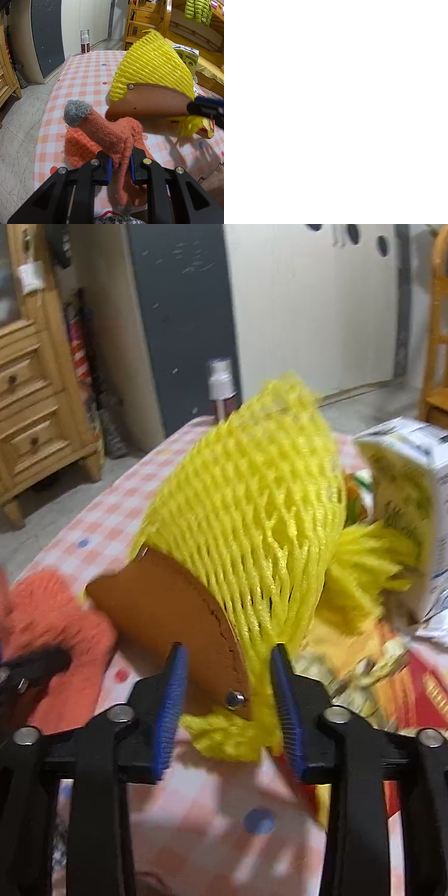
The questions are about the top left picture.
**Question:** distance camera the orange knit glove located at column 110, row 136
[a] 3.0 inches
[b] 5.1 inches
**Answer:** a

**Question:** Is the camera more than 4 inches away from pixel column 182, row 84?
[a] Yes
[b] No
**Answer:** a

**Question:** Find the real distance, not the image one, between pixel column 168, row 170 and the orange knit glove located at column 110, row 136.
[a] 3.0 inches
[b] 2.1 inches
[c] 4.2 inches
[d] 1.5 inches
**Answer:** b

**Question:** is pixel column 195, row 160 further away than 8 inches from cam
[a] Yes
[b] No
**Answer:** b

